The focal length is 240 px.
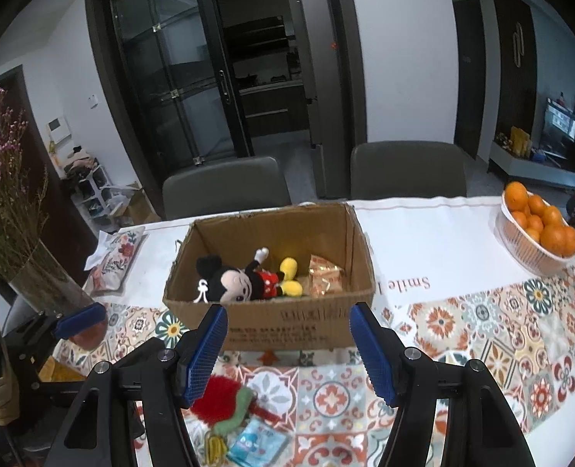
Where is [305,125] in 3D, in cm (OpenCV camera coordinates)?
(23.7, -147.1, 300.4)

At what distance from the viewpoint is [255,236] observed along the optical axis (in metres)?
0.35

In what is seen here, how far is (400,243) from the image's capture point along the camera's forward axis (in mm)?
437

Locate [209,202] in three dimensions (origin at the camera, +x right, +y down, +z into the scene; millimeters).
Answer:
(-214, -88, 628)

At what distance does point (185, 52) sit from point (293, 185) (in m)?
1.42

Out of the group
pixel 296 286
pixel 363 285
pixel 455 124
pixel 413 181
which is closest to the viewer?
pixel 363 285

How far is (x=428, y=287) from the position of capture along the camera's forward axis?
13.85 inches

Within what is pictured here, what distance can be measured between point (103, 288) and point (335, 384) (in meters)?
0.55

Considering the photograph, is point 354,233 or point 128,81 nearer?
point 354,233

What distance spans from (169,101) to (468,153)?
3154 mm

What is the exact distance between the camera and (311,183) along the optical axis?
6.780 feet

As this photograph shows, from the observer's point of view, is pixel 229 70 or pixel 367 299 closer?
pixel 367 299

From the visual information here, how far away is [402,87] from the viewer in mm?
989

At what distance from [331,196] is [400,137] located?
0.75 metres

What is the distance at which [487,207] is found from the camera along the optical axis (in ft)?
1.55

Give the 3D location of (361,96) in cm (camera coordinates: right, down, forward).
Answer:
(38.6, -72.9, 106.1)

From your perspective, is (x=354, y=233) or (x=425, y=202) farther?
(x=425, y=202)

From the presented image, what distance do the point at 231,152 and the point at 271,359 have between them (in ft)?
4.67

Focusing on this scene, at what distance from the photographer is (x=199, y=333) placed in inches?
3.46

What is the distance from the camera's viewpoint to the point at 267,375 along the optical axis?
293 millimetres

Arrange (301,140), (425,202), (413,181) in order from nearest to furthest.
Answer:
(425,202) < (413,181) < (301,140)

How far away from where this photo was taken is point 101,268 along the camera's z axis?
0.45m

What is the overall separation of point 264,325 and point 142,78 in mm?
1657
